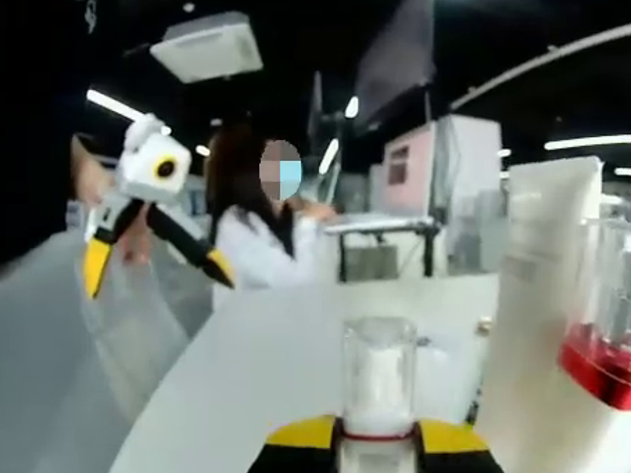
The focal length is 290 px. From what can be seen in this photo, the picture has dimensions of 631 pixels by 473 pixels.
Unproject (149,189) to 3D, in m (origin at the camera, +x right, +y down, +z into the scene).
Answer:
(-0.177, -0.055, 0.272)

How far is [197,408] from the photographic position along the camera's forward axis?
224mm

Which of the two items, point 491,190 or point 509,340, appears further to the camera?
point 491,190

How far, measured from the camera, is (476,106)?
3.84 m

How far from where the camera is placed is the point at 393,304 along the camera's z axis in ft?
1.58

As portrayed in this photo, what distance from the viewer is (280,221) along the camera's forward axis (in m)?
0.83

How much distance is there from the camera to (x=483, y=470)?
5.1 centimetres

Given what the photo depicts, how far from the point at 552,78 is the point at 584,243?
13.430 ft

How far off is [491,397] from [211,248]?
299 mm

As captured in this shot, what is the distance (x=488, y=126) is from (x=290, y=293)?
4.91 meters

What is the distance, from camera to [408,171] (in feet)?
2.55

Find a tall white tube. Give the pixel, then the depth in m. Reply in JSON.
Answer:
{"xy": [547, 340], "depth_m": 0.079}

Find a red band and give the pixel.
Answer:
(617, 375)

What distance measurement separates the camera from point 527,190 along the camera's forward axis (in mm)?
102

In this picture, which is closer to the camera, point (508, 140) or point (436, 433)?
point (436, 433)

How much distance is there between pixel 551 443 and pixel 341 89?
14.662 ft

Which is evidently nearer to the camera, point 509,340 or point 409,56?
point 509,340

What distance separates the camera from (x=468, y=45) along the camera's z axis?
2.48 m

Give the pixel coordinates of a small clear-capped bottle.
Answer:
(377, 415)

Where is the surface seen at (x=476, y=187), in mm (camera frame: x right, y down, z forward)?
(2350, -808, 3911)

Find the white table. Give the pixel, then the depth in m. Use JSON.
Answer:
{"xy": [264, 368], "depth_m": 0.297}
